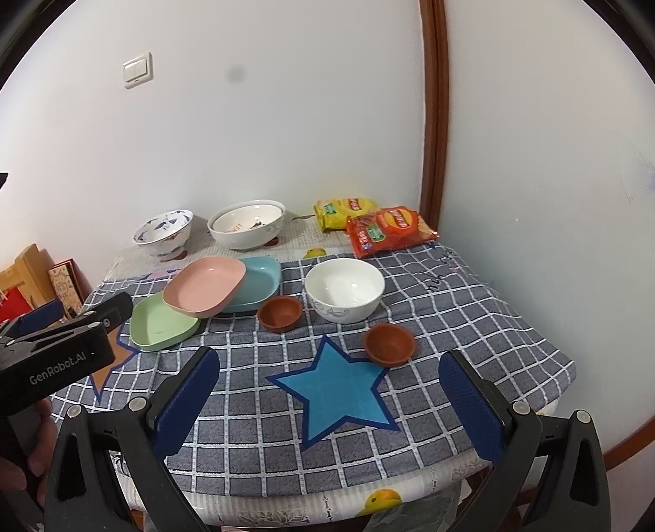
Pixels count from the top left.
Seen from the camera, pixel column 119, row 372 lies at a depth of 305 millimetres.
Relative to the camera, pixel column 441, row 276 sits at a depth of 468 millimetres.
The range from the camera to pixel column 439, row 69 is 518 millimetres.
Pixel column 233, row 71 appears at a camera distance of 494 millimetres.
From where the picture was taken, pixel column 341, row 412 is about 280 millimetres away.
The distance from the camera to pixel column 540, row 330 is 399 millimetres.
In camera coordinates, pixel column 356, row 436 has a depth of 252 millimetres.
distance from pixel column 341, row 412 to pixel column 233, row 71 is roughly 752 millimetres
